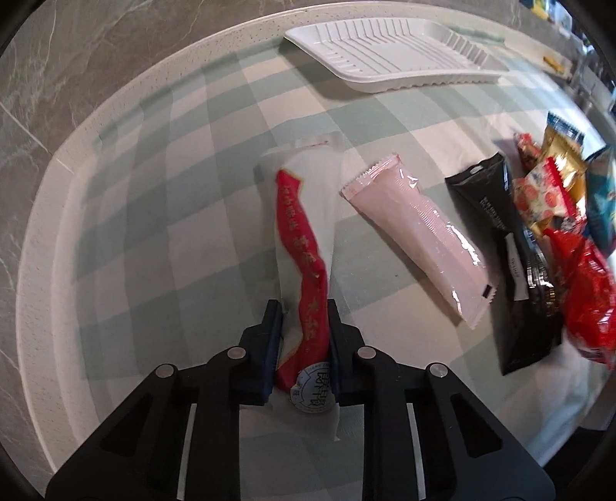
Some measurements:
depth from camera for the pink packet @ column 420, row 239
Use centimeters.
It's roughly 11.8 cm from the lens.
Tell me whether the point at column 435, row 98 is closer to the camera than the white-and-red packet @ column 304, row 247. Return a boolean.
false
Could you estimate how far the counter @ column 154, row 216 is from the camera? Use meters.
About 0.150 m from the camera.
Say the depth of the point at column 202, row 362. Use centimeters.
11.1 cm.
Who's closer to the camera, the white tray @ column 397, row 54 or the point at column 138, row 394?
The point at column 138, row 394, I think.
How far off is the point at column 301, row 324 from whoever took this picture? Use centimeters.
Depth: 8.5 cm.
